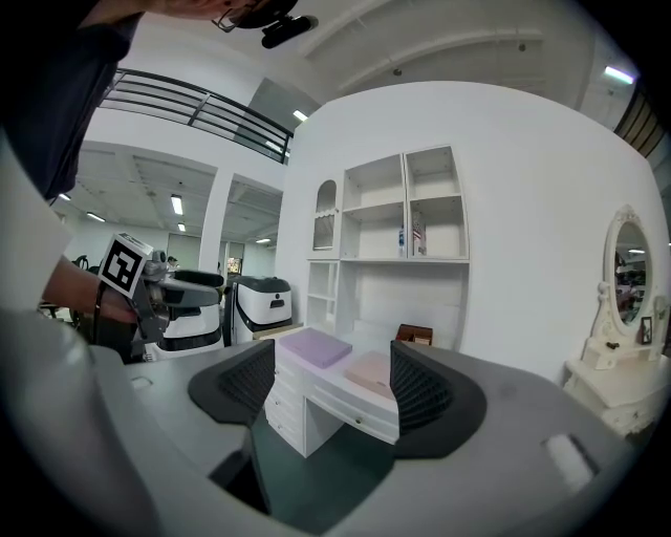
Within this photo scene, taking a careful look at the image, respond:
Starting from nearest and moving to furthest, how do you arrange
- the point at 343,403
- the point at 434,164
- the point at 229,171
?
1. the point at 343,403
2. the point at 434,164
3. the point at 229,171

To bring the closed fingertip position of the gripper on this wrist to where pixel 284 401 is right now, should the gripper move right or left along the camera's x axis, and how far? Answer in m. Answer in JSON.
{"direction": "left", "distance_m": 0.272}

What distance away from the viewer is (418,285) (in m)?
0.924

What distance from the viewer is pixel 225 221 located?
3817 mm

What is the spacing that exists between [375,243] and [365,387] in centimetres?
87.3

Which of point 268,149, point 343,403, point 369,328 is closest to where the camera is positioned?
point 343,403

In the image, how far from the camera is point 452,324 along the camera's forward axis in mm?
765

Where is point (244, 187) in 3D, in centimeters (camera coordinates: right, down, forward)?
(-147.0, -128.2, 225.2)

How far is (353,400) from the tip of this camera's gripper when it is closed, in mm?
557

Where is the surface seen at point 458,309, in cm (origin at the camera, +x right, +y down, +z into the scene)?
(71.2, 25.7, 75.5)

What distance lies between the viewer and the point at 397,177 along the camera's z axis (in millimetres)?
1003

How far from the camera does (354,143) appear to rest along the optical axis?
4.304 ft

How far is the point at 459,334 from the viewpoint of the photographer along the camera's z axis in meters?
0.625

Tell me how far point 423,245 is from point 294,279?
138.1cm

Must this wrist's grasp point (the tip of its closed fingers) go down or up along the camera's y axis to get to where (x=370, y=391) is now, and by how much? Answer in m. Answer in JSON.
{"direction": "down", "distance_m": 0.402}

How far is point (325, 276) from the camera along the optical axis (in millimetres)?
1270

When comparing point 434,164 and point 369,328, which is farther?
point 369,328

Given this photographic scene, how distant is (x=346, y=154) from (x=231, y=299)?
1.835 m

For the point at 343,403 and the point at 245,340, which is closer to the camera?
the point at 343,403

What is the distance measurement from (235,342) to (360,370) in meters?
1.327

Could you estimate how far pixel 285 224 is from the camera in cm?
203.1

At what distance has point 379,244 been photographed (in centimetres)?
108.3

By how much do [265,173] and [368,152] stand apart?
61.25 inches

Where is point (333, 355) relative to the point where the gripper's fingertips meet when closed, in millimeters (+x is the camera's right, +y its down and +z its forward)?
(5, 367, 577)

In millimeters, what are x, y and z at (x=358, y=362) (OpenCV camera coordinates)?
(101, 414, 610)

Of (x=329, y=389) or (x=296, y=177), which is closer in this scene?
(x=329, y=389)

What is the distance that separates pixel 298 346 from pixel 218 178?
2.063 meters
